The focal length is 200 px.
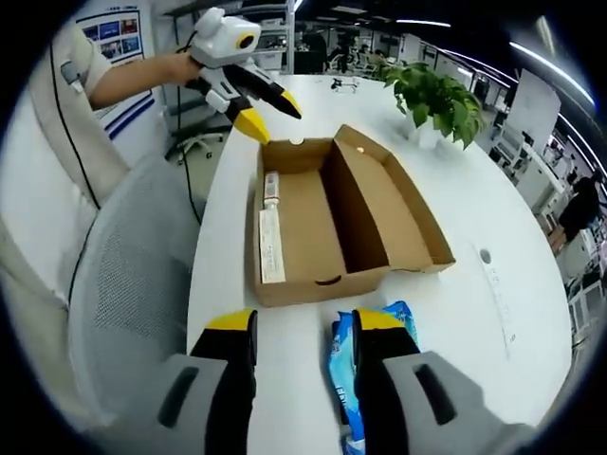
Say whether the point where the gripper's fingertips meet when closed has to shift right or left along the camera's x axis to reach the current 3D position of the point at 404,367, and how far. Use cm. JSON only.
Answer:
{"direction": "right", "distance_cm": 2.2}

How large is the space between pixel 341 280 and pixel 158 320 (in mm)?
278

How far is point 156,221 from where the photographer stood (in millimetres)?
276

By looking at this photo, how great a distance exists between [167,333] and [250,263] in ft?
0.613

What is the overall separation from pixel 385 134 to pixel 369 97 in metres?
0.523

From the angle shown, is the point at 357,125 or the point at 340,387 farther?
the point at 357,125

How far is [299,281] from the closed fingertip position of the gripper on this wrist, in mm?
72

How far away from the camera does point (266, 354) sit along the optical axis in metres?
0.223

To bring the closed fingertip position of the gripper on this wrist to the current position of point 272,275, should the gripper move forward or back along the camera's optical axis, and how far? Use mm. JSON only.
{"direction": "forward", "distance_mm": 101}

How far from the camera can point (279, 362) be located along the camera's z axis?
0.709 feet

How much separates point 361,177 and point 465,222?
0.307m

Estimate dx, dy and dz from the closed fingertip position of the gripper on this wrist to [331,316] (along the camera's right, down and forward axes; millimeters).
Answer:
(27, 75, 131)

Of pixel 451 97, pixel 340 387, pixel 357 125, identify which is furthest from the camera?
pixel 357 125

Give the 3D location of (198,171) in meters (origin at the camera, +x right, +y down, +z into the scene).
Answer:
(-1.019, -0.513, 1.692)

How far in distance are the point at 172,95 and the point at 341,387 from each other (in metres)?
2.433

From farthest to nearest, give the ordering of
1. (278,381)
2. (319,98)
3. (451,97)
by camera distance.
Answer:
1. (319,98)
2. (451,97)
3. (278,381)

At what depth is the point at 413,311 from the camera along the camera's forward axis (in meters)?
0.257

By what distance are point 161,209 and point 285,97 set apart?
11.00 inches

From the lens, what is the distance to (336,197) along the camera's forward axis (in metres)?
0.379

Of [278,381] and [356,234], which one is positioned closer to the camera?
[278,381]

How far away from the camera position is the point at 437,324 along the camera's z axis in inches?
9.37

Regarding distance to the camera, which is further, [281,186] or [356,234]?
[281,186]

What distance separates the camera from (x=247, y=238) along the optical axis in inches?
13.24

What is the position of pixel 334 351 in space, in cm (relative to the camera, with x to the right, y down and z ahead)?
(3.6, 15.1, 20.0)

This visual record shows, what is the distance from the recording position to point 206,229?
1.132ft

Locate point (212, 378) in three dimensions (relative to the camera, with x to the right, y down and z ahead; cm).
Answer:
(-3.1, 5.3, 4.7)

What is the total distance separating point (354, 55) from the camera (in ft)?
13.534
